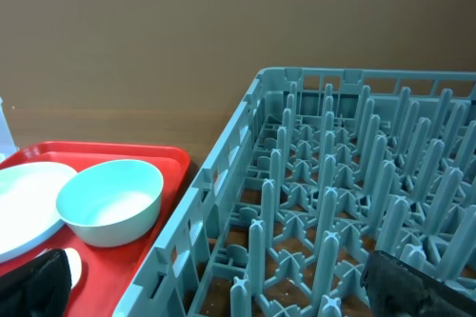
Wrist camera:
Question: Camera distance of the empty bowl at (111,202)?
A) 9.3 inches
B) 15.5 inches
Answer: B

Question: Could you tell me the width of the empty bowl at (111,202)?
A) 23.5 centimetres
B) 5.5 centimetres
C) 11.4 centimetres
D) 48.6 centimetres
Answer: C

